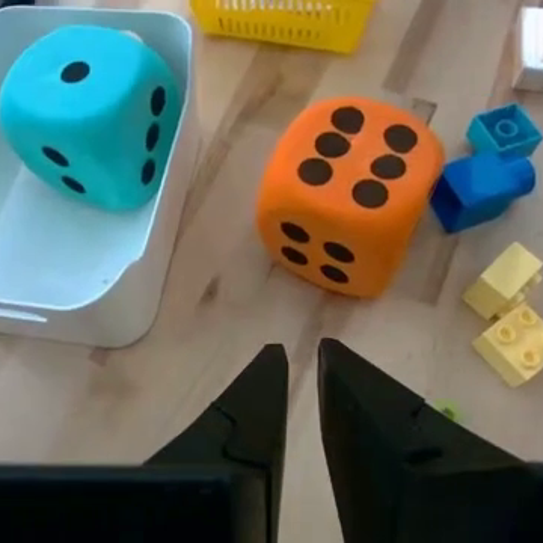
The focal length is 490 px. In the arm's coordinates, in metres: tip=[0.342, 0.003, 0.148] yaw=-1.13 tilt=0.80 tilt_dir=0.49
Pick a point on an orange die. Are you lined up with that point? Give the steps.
Orange die: pixel (350, 198)
Spot straight below the gripper: (293, 449)
Error right in the image ~ 0.029 m
Error up in the image ~ 0.099 m
Image right, in the arm's axes = (cos(yaw), sin(yaw)) = (cos(-1.13), sin(-1.13)) = (0.427, -0.904)
Image up, in the arm's axes = (-sin(yaw), cos(yaw)) = (0.904, 0.427)
Move = error right * image right + error up * image up = 0.029 * (0.427, -0.904) + 0.099 * (0.904, 0.427) = (0.102, 0.016) m
New position = tip + move = (0.342, 0.003) + (0.102, 0.016) = (0.444, 0.019) m
Distance to move = sqrt(0.102**2 + 0.016**2) = 0.103 m
Lined up (within 0.02 m)? 0.103 >= 0.02, so no
